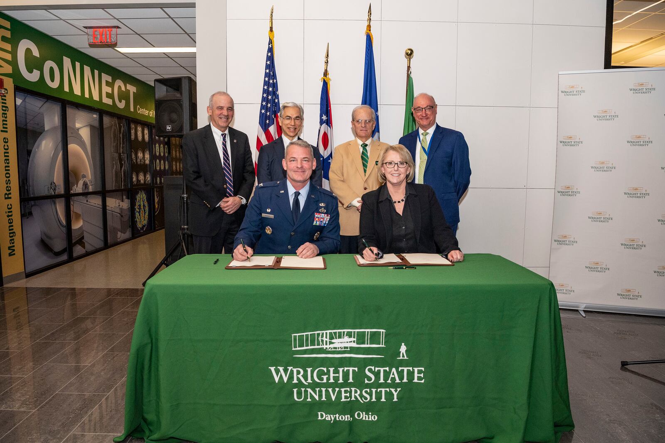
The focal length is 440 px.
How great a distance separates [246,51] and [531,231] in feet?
10.5

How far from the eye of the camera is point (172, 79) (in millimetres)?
4844

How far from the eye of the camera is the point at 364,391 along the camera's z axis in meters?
1.79

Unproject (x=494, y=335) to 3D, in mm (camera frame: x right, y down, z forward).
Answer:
(654, 462, 1778)

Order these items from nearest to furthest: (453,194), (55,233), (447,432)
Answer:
(447,432) < (453,194) < (55,233)

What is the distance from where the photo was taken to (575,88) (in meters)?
3.81

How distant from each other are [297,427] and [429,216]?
1.32 m

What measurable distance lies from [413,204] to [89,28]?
4.85 metres

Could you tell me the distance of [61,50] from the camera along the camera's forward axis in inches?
230

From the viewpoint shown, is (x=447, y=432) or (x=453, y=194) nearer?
(x=447, y=432)

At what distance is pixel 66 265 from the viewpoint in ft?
19.2

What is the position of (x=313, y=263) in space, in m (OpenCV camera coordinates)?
(-0.09, 0.20, 2.05)

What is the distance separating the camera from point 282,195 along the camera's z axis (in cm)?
249

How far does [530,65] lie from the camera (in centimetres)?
412

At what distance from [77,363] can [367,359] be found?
2.07 metres

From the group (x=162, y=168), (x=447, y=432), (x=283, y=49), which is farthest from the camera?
(x=162, y=168)

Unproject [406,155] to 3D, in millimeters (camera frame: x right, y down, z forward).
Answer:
(411, -367, 2441)

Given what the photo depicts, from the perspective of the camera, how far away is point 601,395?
2381 mm

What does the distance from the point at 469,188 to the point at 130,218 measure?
20.5 feet

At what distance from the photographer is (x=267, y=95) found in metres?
3.85

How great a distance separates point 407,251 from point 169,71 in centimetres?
674

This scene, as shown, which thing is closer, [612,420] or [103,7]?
[612,420]

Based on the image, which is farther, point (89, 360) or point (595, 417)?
point (89, 360)
